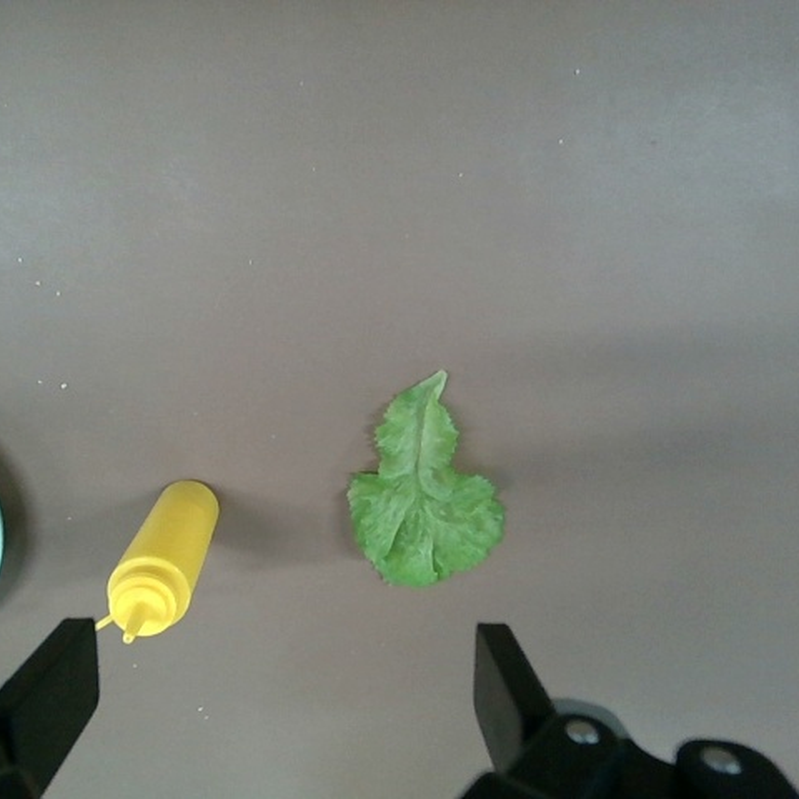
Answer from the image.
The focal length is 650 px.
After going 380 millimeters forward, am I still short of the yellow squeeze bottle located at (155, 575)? no
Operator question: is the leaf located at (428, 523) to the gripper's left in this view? no
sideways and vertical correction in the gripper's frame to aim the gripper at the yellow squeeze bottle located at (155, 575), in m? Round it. Move 0.09 meters left and 0.06 meters down.
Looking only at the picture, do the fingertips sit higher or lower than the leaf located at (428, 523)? In the picture, the fingertips appear lower than the leaf located at (428, 523).
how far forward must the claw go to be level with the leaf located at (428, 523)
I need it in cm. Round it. 32 centimeters or so.
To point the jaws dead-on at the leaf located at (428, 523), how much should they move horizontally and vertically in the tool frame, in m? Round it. Move 0.09 meters right and 0.07 meters down.
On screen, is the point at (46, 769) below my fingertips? Yes.
